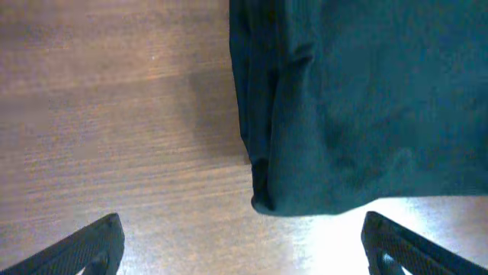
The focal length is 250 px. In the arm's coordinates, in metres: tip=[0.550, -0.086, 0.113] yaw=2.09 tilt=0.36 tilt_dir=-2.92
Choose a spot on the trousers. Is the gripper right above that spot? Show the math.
Trousers: at (358, 107)
Where the gripper would land: (229, 161)
Error right in the image ~ 0.106 m
Error up in the image ~ 0.048 m
Image right, in the arm's axes = (cos(yaw), sin(yaw)) = (cos(2.09), sin(2.09)) = (-0.496, 0.868)
Image up, in the arm's axes = (-sin(yaw), cos(yaw)) = (-0.868, -0.496)
Move = error right * image right + error up * image up = 0.106 * (-0.496, 0.868) + 0.048 * (-0.868, -0.496) = (-0.094, 0.068) m
New position = tip + move = (0.550, -0.086) + (-0.094, 0.068) = (0.456, -0.018) m
Length of the move = sqrt((-0.094)**2 + 0.068**2) = 0.116 m
Lined up (within 0.02 m)? 0.116 >= 0.02, so no
